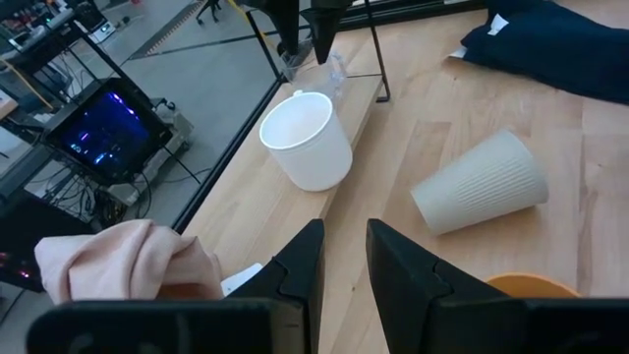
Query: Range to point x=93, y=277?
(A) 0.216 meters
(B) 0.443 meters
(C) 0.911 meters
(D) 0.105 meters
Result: A
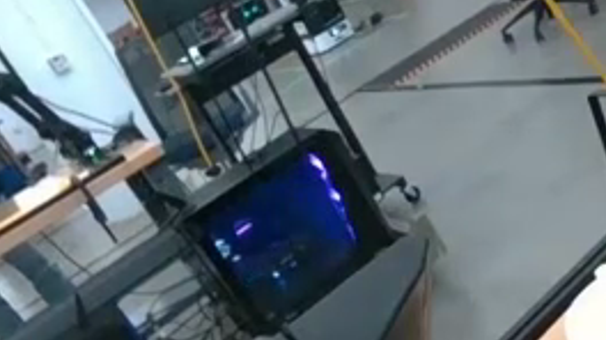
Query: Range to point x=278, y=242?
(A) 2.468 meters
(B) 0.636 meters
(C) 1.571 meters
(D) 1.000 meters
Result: A
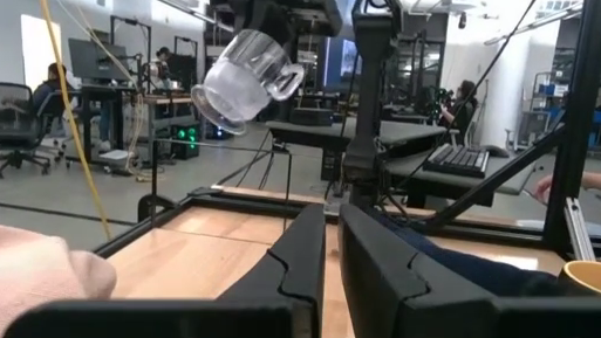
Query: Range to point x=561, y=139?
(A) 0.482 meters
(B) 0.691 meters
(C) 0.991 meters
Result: B
